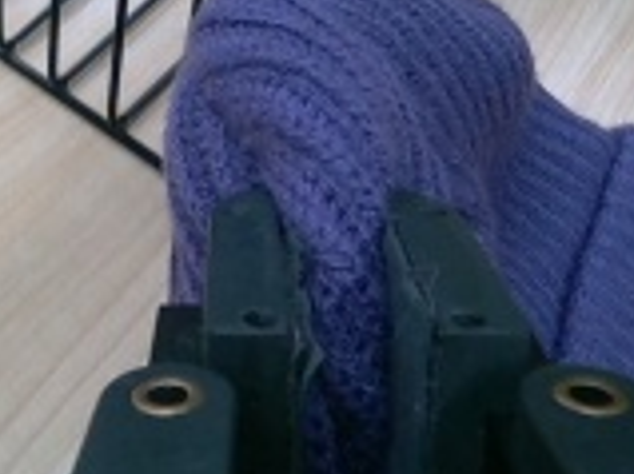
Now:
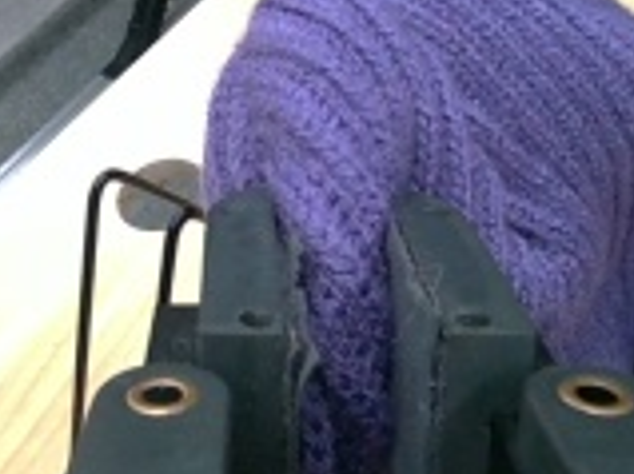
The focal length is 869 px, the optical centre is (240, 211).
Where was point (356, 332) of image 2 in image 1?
moved
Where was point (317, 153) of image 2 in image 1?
moved
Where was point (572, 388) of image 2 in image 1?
on the gripper
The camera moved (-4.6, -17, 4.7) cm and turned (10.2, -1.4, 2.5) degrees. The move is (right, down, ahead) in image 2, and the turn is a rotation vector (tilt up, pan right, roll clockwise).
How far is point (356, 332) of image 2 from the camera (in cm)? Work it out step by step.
Same point in image 1: it moved, so can't triangulate
Estimated depth: about 9.4 cm
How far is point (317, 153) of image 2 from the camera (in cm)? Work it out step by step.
Same point in image 1: it moved, so can't triangulate
Estimated depth: about 10.6 cm
